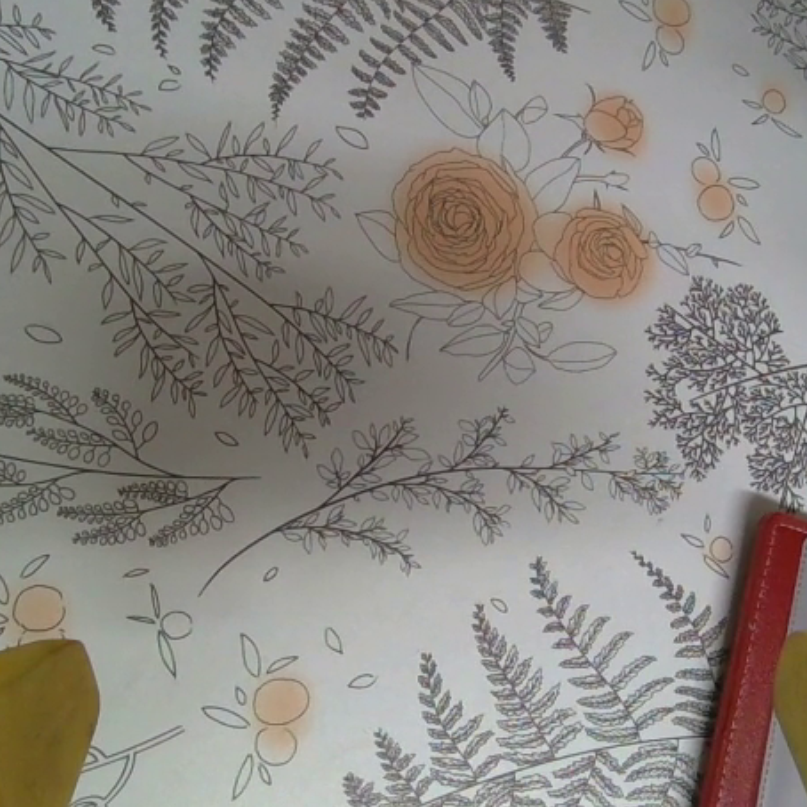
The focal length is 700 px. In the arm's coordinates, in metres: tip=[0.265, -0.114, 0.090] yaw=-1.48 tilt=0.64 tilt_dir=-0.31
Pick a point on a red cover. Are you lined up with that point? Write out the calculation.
Red cover: at (727, 802)
Going straight down, the gripper lands at: (347, 596)
Error right in the image ≈ 0.100 m
Error up in the image ≈ -0.059 m
Image right, in the arm's axes = (cos(yaw), sin(yaw)) = (cos(-1.48), sin(-1.48)) = (0.091, -0.996)
Image up, in the arm's axes = (-sin(yaw), cos(yaw)) = (0.996, 0.091)
Move = error right × image right + error up × image up = 0.100 × (0.091, -0.996) + (-0.059) × (0.996, 0.091) = (-0.050, -0.105) m
Goal = tip + move = (0.265, -0.114) + (-0.050, -0.105) = (0.215, -0.219) m
Distance to move = √((-0.050)² + (-0.105)²) = 0.116 m
Lined up (within 0.02 m)? 0.116 ≥ 0.02, so no
